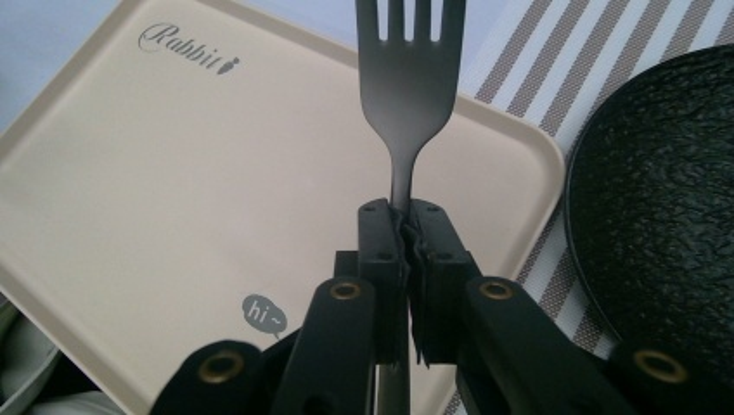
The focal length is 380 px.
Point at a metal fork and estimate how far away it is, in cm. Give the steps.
Position in the image: (409, 68)
Endpoints: (362, 107), (452, 107)
Span in the image = 452 - 362 = 90 px
Real span: about 2.3 cm
Distance = focal length * real span / span in the image = 380 * 2.3 / 90 = 9.7 cm
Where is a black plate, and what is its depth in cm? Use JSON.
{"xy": [648, 208], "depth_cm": 20.2}
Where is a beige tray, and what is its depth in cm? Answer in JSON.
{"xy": [189, 177], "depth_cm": 26.8}
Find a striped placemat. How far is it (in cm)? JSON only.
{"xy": [566, 47], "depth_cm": 25.2}
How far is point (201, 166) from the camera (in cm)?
26.9
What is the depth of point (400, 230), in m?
0.094
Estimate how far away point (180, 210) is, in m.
0.261
